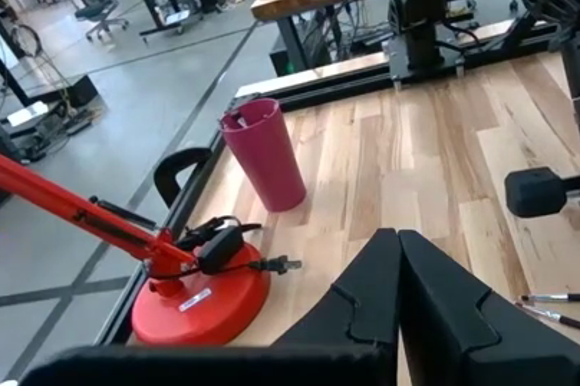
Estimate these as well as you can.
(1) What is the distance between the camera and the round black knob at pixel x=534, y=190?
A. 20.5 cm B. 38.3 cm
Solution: B
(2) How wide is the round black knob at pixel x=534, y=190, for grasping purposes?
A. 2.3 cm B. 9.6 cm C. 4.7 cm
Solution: C
